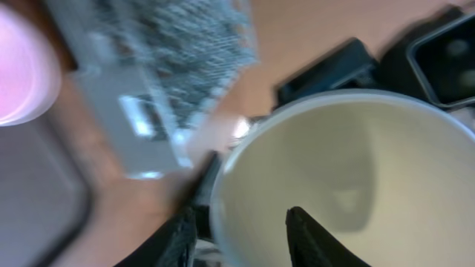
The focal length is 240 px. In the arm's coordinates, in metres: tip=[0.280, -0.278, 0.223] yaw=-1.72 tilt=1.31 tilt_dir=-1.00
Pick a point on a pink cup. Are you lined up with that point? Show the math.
Pink cup: at (30, 73)
Going straight down, the gripper lands: left of the picture
Gap right in the picture ≈ -0.003 m
Gap up in the picture ≈ 0.087 m
Picture right, in the arm's axes = (cos(yaw), sin(yaw)) = (cos(-1.72), sin(-1.72)) = (-0.149, -0.989)
Picture up, in the arm's axes = (-sin(yaw), cos(yaw)) = (0.989, -0.149)
Move = gap right · picture right + gap up · picture up = -0.003 · (-0.149, -0.989) + 0.087 · (0.989, -0.149) = (0.086, -0.010) m
Target = tip + move = (0.280, -0.278) + (0.086, -0.010) = (0.366, -0.288) m
Distance to move = √(0.086² + (-0.010)²) = 0.087 m
Lined up (within 0.02 m)? 0.087 ≥ 0.02, so no
